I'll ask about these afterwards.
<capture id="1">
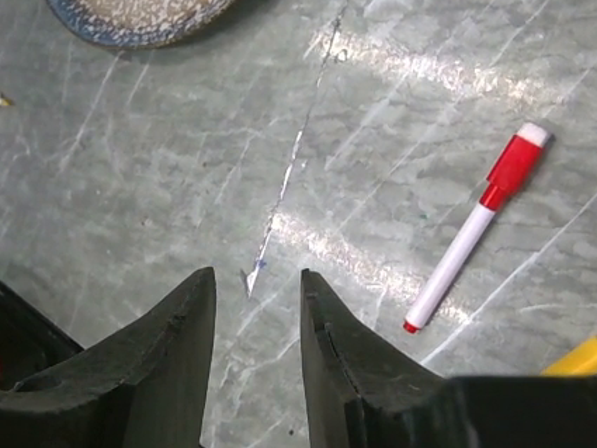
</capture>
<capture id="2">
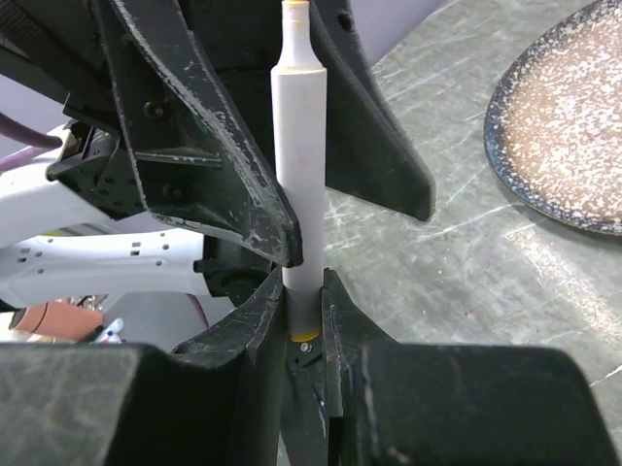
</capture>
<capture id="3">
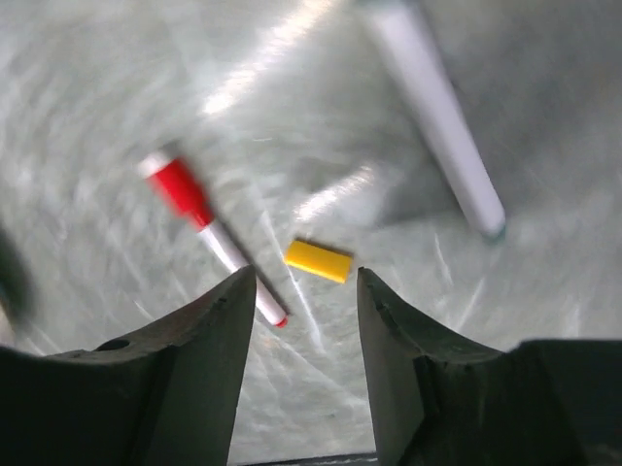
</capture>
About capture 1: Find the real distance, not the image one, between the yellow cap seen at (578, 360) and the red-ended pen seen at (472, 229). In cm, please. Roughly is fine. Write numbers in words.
seven centimetres
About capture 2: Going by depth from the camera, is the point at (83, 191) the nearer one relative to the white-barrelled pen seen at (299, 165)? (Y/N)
N
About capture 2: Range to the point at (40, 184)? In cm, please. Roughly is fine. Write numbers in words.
twenty-six centimetres
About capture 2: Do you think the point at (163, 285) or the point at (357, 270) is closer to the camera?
the point at (163, 285)
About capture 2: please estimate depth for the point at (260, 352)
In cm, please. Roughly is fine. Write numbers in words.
seven centimetres
